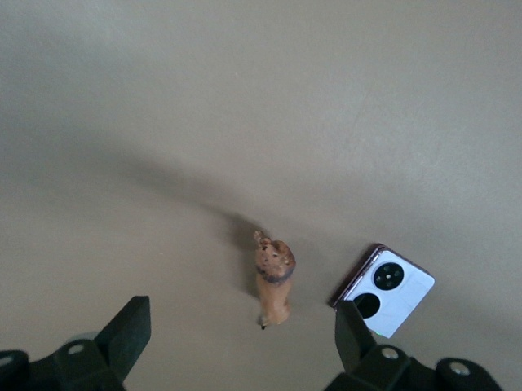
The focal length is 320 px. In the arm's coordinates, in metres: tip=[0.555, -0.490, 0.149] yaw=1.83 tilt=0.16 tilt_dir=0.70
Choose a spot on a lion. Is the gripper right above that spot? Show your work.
Lion: pixel (273, 281)
Going straight down, the gripper lands at: (242, 228)
Error right in the picture ≈ 0.024 m
Error up in the picture ≈ -0.026 m
Picture right, in the arm's axes = (cos(yaw), sin(yaw)) = (cos(1.83), sin(1.83)) = (-0.256, 0.967)
Picture up, in the arm's axes = (-sin(yaw), cos(yaw)) = (-0.967, -0.256)
Move = error right × picture right + error up × picture up = 0.024 × (-0.256, 0.967) + (-0.026) × (-0.967, -0.256) = (0.019, 0.030) m
Goal = tip + move = (0.555, -0.490) + (0.019, 0.030) = (0.574, -0.460) m
Length of the move = √(0.019² + 0.030²) = 0.036 m
Lined up (within 0.02 m)? 0.036 ≥ 0.02, so no
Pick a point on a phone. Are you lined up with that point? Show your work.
Phone: pixel (387, 288)
Going straight down, the gripper lands at: (242, 228)
Error right in the picture ≈ 0.146 m
Error up in the picture ≈ -0.068 m
Picture right, in the arm's axes = (cos(yaw), sin(yaw)) = (cos(1.83), sin(1.83)) = (-0.256, 0.967)
Picture up, in the arm's axes = (-sin(yaw), cos(yaw)) = (-0.967, -0.256)
Move = error right × picture right + error up × picture up = 0.146 × (-0.256, 0.967) + (-0.068) × (-0.967, -0.256) = (0.028, 0.159) m
Goal = tip + move = (0.555, -0.490) + (0.028, 0.159) = (0.583, -0.331) m
Length of the move = √(0.028² + 0.159²) = 0.161 m
Lined up (within 0.02 m)? 0.161 ≥ 0.02, so no
